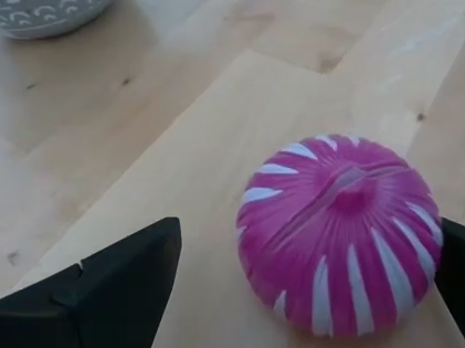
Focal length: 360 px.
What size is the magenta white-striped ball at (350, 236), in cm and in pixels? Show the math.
Physical size ~ 5.0 cm
Opposite edges: (239, 236), (442, 236)
Size in pixels = 442 - 239 = 203 px
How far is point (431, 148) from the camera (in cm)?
13.8
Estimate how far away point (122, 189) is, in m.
0.14
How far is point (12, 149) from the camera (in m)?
0.15
